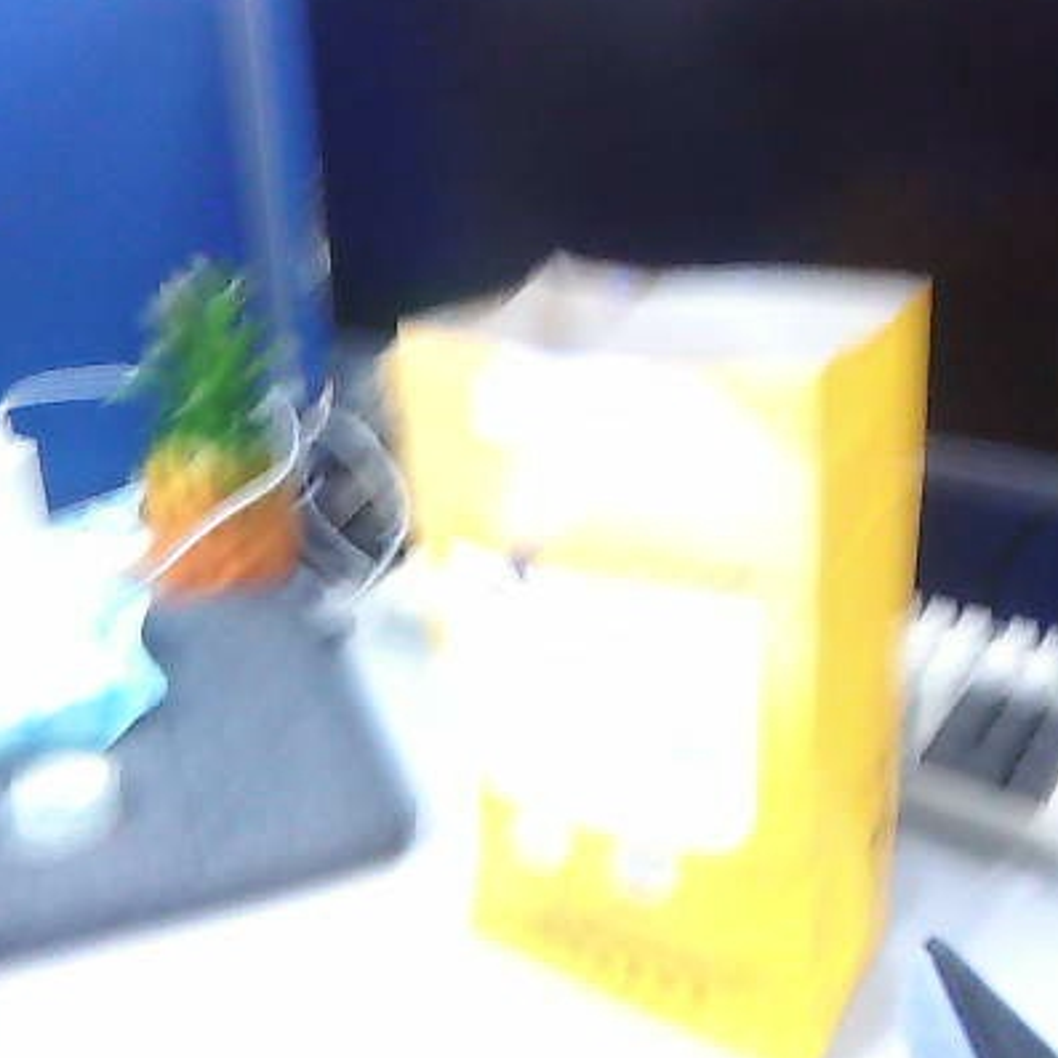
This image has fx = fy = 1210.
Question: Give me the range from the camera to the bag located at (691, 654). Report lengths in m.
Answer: about 0.383 m

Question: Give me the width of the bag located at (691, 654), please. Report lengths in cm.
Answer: about 16.7 cm

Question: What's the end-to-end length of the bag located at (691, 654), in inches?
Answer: about 11.0 in

